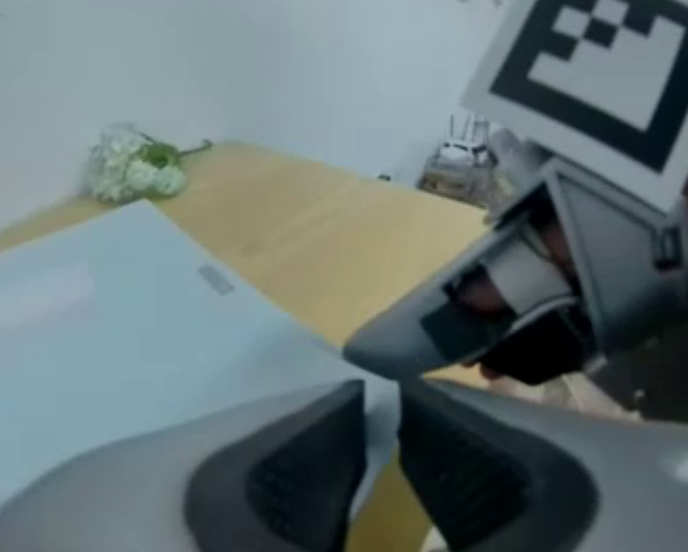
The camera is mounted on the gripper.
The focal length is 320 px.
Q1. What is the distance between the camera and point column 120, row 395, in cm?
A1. About 14.1 cm.

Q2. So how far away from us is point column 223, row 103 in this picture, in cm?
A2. Close to 60.5 cm.

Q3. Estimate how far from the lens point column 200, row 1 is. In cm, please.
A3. Roughly 44.4 cm.

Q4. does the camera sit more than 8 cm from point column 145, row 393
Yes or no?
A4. Yes.

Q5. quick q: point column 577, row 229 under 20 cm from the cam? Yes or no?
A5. Yes.

